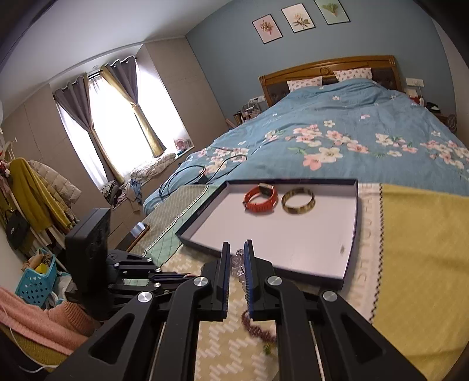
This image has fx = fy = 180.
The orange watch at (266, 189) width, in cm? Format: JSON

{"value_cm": 6.7}

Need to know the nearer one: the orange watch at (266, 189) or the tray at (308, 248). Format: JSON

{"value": "tray"}

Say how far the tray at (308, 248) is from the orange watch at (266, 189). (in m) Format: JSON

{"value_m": 0.162}

